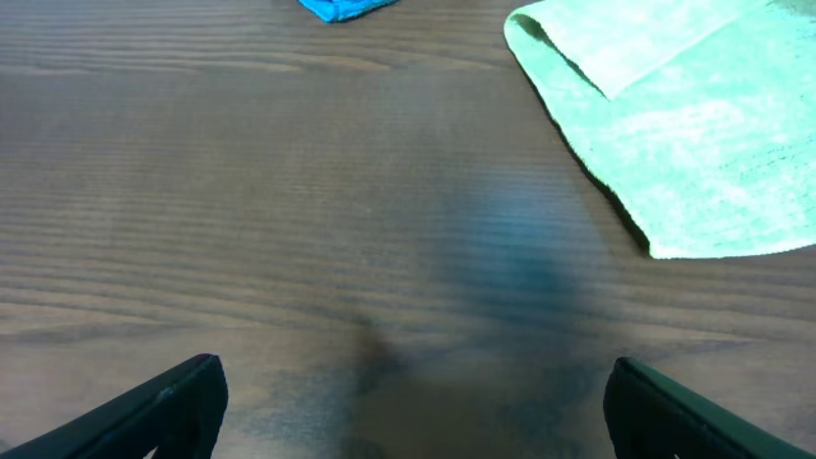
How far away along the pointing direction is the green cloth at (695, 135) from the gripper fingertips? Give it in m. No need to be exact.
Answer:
About 0.17m
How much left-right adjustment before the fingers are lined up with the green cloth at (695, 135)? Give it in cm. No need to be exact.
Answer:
17cm to the right
